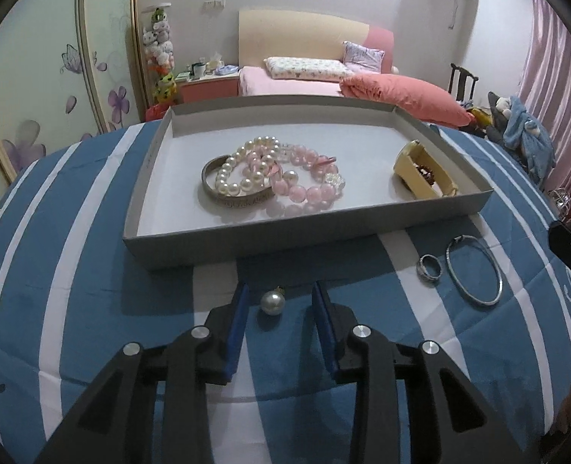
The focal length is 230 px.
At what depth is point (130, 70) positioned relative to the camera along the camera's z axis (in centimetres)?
120.0

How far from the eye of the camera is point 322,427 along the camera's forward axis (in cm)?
8.3

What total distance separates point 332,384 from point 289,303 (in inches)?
2.04

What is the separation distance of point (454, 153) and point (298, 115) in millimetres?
205

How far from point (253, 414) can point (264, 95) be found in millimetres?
306

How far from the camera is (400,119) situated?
0.959 ft

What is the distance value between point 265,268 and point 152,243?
0.223 ft

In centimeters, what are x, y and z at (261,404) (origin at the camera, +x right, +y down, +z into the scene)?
(-1.1, 8.4, 9.1)

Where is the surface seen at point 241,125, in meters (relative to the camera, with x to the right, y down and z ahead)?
(-0.053, -0.128, 0.257)

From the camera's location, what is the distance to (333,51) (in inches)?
62.59

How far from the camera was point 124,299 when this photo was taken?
0.383 feet

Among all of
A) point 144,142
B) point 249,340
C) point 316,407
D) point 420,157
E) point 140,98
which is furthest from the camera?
point 140,98

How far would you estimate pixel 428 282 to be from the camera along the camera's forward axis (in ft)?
0.459

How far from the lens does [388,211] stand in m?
0.141

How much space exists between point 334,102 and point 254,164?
178 millimetres

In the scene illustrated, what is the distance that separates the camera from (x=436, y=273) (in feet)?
0.473

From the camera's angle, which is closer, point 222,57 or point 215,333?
point 215,333

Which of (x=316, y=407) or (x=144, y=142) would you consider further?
(x=144, y=142)

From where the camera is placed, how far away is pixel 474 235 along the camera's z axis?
6.84 inches

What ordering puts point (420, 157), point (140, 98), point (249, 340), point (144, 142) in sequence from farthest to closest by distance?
point (140, 98) → point (144, 142) → point (420, 157) → point (249, 340)

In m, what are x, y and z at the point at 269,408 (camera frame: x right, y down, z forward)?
(-0.007, 0.086, 0.089)

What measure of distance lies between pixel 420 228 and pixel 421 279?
0.050 meters

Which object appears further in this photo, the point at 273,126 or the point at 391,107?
the point at 391,107
